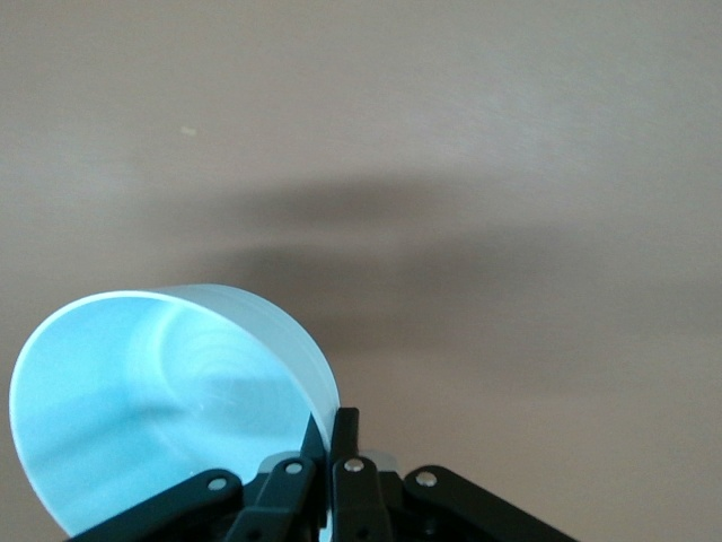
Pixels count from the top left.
farther target (the blue wall at (x=135, y=395), pixel (x=416, y=283)): pixel (x=416, y=283)
direct distance the blue wall at (x=135, y=395)–pixel (x=416, y=283) (meters): 0.185
farthest of pixel (x=507, y=314) and pixel (x=164, y=497): pixel (x=507, y=314)
pixel (x=394, y=405) distance to camera (meters): 0.324
pixel (x=167, y=113) range from camera (meters): 0.301
Distance (pixel (x=589, y=503), pixel (x=164, y=497)) (meters): 0.328
depth reading for pixel (x=402, y=459) (meters): 0.334
